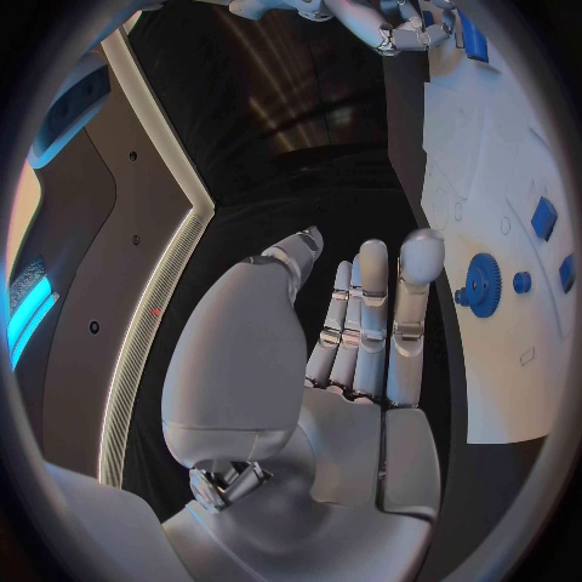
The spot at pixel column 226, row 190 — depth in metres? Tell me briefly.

1.63 m, roughly.

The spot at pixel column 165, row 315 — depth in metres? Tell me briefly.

1.09 m, roughly.

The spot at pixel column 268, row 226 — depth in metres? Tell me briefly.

1.11 m, roughly.

